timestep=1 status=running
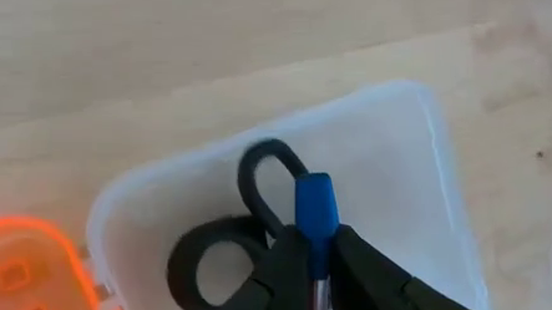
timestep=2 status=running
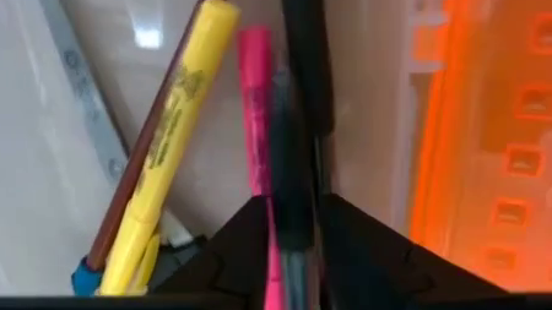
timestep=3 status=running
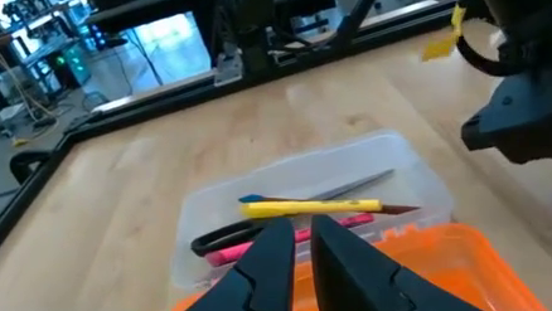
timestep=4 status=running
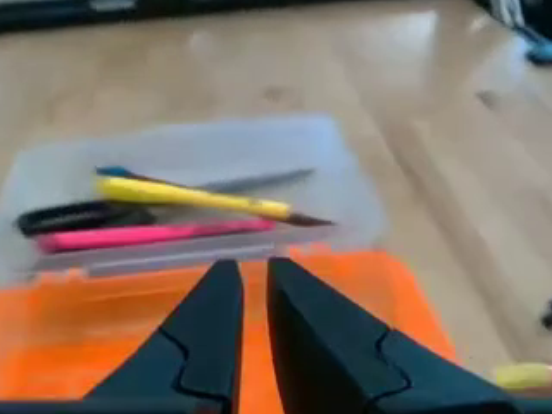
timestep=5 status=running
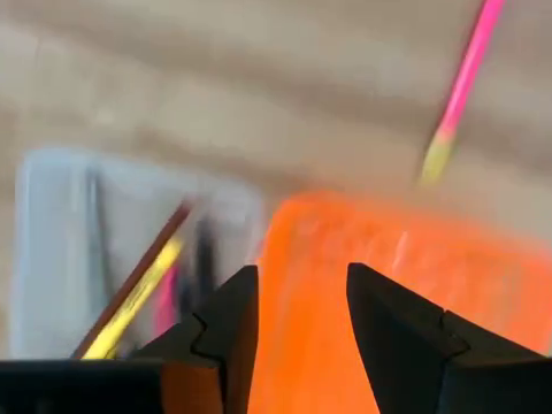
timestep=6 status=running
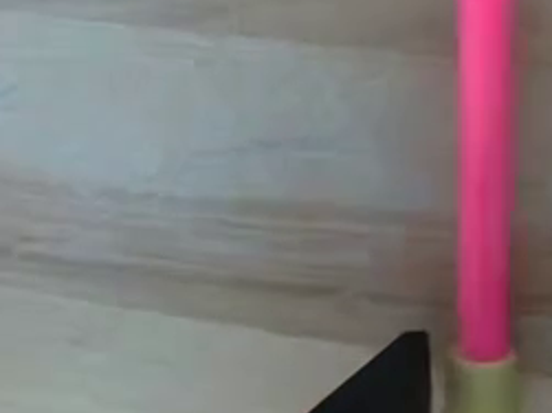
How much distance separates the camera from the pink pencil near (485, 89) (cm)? 9.1 centimetres
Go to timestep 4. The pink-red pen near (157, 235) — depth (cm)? 32.2 centimetres
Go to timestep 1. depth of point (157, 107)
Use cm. 14.1 centimetres
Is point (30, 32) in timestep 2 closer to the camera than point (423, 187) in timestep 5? Yes
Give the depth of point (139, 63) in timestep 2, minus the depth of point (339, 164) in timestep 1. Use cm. -4.8 centimetres
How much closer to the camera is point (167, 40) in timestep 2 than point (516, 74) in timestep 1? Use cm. 9.4 centimetres
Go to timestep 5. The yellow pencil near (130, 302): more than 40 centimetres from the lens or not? No
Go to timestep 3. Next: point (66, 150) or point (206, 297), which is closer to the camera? Point (206, 297)
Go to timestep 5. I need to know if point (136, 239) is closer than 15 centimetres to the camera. No
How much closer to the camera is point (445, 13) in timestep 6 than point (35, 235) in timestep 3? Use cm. 40.8 centimetres
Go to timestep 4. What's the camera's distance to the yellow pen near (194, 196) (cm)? 35.2 centimetres
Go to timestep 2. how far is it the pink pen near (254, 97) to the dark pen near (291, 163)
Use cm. 1.9 centimetres
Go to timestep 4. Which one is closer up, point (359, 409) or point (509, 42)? Point (359, 409)
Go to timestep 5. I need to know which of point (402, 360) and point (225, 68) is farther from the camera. Point (225, 68)
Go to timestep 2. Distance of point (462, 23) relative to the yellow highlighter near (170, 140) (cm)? 7.9 centimetres
